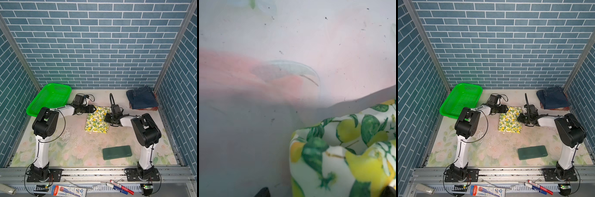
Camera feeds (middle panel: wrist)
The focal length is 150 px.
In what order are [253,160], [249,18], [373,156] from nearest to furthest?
[373,156] < [253,160] < [249,18]

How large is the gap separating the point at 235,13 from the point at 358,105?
0.128 metres

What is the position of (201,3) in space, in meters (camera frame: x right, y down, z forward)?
(-0.065, -0.063, 0.123)

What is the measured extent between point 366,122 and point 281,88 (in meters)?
0.075

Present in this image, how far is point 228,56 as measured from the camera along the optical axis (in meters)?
0.118

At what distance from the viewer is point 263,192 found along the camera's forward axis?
9.1cm

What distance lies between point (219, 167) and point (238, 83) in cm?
5.2

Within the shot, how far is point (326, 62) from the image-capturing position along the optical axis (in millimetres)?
142

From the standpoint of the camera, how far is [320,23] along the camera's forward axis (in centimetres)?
15.2

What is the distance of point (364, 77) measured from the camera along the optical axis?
15.2 centimetres

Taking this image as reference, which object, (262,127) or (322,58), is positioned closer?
(262,127)

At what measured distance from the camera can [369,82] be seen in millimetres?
153

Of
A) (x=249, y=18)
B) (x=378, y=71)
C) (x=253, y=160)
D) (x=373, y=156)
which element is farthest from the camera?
(x=378, y=71)

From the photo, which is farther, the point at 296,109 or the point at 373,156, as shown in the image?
the point at 296,109

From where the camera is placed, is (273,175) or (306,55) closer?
(273,175)

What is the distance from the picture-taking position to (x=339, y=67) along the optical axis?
0.145m

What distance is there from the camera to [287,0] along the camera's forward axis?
0.147m

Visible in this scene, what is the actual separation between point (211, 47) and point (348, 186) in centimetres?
12.2

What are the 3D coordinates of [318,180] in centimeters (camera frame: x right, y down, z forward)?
(1.2, 4.1, 7.5)

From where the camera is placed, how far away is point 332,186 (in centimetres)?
7.3

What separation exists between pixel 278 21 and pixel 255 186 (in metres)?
0.124

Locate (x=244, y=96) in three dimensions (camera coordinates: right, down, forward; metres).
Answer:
(-0.036, -0.001, 0.114)

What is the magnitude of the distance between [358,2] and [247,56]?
15.1 centimetres
